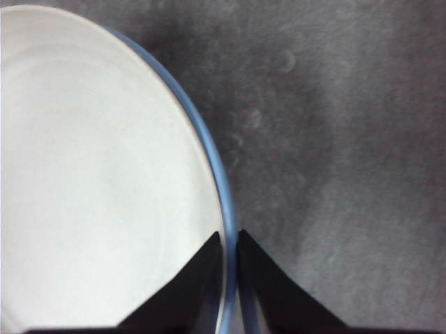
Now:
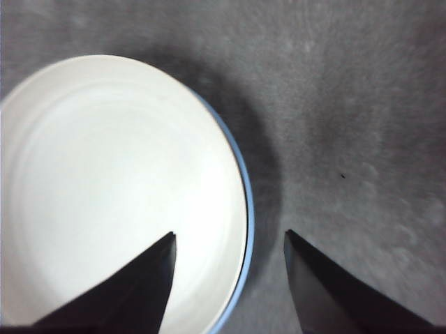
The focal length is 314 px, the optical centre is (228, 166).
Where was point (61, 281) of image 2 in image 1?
out of view
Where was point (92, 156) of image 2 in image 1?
out of view
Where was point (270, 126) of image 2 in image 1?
hidden
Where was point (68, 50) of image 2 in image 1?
out of view
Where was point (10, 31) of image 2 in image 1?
out of view
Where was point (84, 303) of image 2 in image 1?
on the gripper
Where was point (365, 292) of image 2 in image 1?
on the gripper
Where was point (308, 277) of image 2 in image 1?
on the gripper
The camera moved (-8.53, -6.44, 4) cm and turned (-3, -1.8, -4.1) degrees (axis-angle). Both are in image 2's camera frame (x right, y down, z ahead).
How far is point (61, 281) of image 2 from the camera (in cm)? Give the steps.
In image 1: out of view, so can't triangulate
Depth by eye ≈ 24.0 cm
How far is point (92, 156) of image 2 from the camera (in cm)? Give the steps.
In image 1: out of view, so can't triangulate
Depth by eye ≈ 24.1 cm
